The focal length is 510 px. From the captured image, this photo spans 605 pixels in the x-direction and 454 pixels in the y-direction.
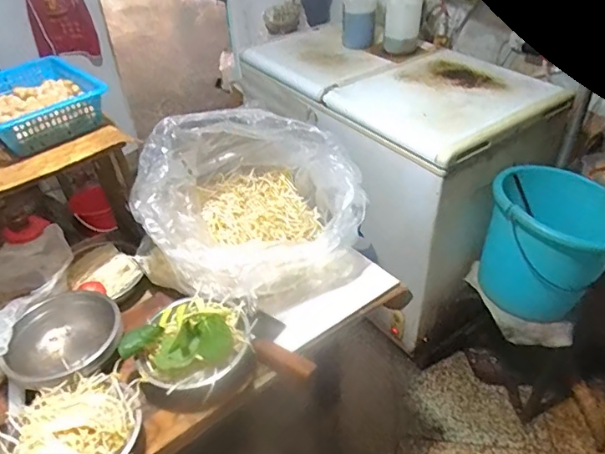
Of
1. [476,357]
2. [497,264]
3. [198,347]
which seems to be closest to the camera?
[198,347]

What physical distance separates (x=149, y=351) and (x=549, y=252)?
989 mm

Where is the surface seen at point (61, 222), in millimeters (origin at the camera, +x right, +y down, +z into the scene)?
(-1068, -20, 2246)

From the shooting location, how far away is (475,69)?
5.254 feet

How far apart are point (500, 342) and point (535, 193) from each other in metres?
0.626

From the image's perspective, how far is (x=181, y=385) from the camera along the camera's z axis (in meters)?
0.755

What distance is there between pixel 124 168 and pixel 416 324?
106.1 cm

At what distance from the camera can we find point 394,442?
59.29 inches

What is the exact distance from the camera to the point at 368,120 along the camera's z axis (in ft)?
4.982

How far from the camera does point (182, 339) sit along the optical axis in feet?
2.596

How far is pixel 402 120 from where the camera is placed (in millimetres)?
1497

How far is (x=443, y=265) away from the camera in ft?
5.089

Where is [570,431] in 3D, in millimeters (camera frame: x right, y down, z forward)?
(811, 622, 1537)

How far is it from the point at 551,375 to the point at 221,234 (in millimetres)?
1218

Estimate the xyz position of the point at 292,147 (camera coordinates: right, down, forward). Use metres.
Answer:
(-0.023, -0.178, 1.133)

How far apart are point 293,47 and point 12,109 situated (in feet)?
3.651

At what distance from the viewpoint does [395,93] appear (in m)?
1.515

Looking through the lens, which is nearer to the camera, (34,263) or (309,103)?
(34,263)

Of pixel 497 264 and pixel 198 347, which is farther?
pixel 497 264

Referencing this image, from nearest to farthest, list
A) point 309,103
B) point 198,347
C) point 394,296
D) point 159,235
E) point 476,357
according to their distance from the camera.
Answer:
point 198,347 → point 159,235 → point 394,296 → point 309,103 → point 476,357

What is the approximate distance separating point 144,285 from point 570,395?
1390 millimetres

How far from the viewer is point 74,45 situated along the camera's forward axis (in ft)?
6.650

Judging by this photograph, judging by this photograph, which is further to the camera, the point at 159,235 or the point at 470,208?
the point at 470,208
